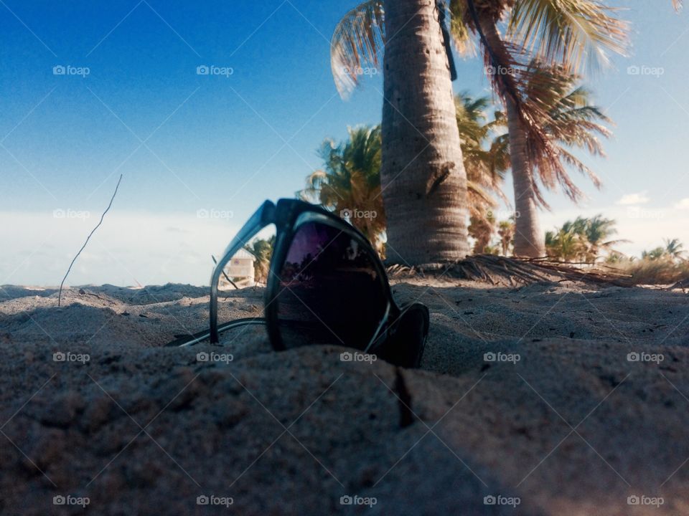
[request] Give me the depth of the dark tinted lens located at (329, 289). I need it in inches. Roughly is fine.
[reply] About 9 in.
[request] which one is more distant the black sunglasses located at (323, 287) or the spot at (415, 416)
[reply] The black sunglasses located at (323, 287) is further.
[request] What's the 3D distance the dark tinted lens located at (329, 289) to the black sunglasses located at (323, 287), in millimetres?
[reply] Roughly 4 mm in a straight line.
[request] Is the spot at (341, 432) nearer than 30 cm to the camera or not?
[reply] Yes
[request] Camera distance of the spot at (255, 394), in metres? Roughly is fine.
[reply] Close to 0.17 m.
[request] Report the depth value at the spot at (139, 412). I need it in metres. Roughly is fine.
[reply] Close to 0.17 m.
